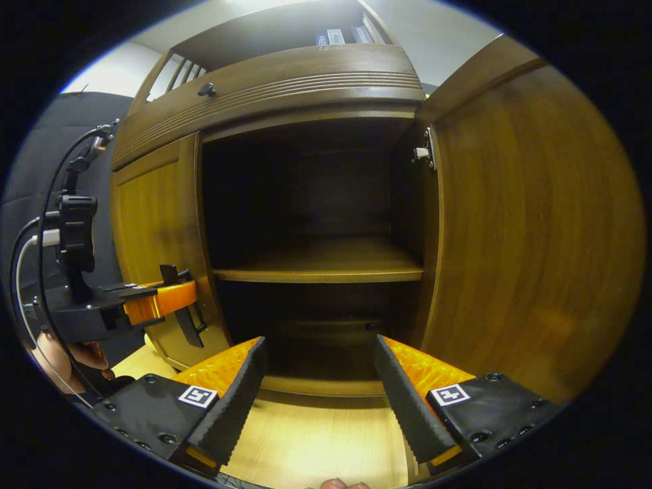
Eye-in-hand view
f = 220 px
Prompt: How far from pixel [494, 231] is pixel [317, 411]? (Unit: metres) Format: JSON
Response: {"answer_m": 0.51}

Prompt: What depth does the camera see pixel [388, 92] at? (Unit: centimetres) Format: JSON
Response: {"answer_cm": 19}

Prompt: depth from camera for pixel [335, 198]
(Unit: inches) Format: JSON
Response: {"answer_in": 22}

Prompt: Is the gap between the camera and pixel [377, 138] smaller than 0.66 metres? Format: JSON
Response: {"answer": true}

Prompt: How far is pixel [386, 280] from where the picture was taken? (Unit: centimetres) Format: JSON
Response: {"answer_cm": 25}

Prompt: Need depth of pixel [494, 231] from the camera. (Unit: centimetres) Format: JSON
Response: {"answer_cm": 11}

